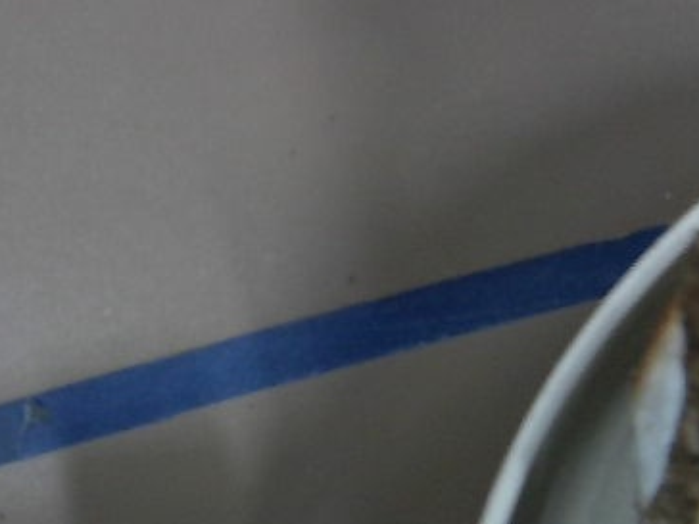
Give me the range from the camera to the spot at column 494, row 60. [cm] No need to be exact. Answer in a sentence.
The spot at column 494, row 60 is at a depth of 15 cm.
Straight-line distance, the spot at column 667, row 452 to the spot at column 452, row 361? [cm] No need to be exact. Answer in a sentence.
The distance separating the spot at column 667, row 452 and the spot at column 452, row 361 is roughly 4 cm.
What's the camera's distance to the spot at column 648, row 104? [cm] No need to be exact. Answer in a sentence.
From the lens, the spot at column 648, row 104 is about 16 cm away.
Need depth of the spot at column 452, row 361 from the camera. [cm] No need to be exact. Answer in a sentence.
In this image, the depth of the spot at column 452, row 361 is roughly 16 cm.
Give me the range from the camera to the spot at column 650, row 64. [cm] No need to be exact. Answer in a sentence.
The spot at column 650, row 64 lies at roughly 16 cm from the camera.
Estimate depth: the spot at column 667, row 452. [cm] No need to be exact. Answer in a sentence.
The spot at column 667, row 452 sits 13 cm from the camera.
